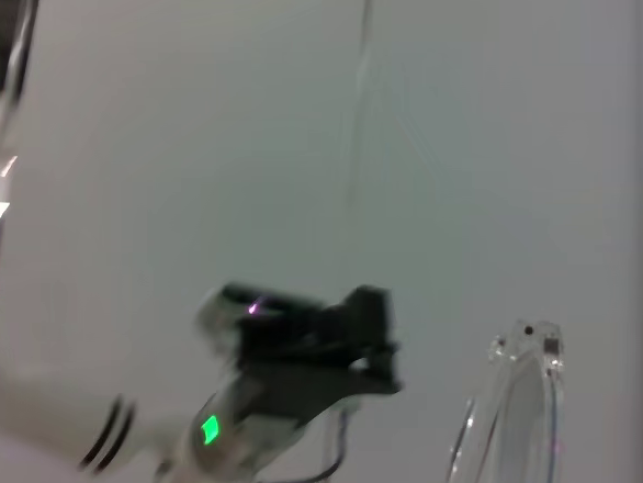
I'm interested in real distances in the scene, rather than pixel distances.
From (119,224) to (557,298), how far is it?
510 millimetres

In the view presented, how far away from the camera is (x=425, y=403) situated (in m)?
0.756

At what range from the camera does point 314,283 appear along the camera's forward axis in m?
0.761

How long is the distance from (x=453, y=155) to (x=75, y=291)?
459 millimetres

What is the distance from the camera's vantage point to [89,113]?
76.7 cm

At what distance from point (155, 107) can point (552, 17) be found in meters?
0.488

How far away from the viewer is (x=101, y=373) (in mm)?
741

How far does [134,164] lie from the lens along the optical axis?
2.505ft

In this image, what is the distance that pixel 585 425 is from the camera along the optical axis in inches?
29.84

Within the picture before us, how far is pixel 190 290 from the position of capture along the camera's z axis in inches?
29.63

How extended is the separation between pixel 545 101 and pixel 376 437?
0.442 meters

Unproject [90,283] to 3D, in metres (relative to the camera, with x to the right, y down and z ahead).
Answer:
(-0.257, 0.047, 0.748)

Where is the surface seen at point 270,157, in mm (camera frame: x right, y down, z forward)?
(-59, -98, 772)

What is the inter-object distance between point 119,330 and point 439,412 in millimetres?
371

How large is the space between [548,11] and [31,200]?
647mm

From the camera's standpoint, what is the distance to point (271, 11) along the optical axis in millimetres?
790

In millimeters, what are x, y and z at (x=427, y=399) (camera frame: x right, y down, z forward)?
(120, 179, 756)

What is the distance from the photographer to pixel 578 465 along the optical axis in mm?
753
